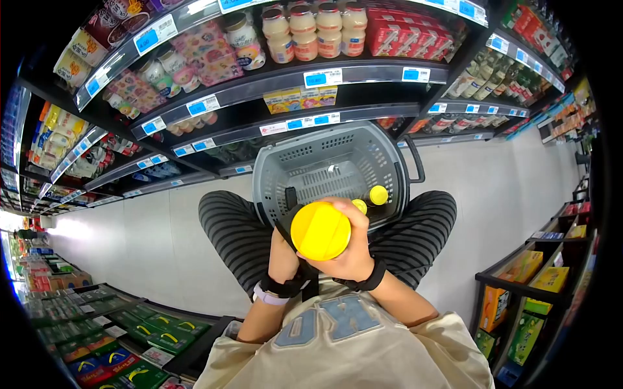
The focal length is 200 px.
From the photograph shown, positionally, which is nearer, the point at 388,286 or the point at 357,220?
the point at 357,220

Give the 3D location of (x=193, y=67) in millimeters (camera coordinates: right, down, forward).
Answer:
(-219, -236, 311)

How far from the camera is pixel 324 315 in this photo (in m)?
0.244

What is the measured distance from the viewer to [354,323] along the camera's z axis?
0.214 m

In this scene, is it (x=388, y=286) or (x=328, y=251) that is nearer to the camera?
(x=328, y=251)

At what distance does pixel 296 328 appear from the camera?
8.91 inches

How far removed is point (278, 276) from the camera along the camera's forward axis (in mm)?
275

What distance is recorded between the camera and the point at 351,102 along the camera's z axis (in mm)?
529

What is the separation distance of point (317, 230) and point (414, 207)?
0.433 meters

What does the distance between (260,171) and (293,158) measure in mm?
158

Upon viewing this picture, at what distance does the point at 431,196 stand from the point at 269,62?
0.548 metres

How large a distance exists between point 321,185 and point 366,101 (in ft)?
1.632

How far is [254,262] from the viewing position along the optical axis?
0.445 metres

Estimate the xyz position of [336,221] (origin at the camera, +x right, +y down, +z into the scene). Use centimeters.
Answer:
(3.8, 4.1, 21.4)

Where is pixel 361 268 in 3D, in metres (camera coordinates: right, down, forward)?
(0.082, 0.115, 0.243)

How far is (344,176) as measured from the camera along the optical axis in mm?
933

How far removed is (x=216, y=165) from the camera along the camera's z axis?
100.6cm

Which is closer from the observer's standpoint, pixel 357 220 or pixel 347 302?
pixel 357 220

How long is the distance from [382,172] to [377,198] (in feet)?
0.427

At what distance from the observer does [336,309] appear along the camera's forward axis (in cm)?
25.3

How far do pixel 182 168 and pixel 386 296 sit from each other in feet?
3.370
